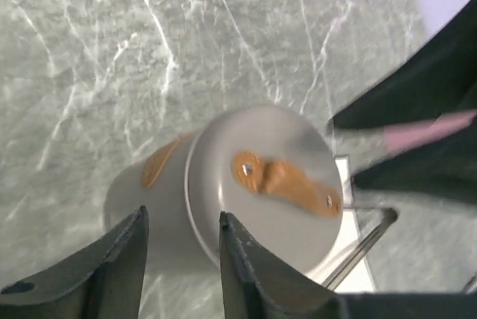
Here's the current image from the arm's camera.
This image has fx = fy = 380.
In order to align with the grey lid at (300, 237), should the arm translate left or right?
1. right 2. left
1.
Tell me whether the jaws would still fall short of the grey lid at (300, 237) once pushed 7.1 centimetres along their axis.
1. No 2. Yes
1.
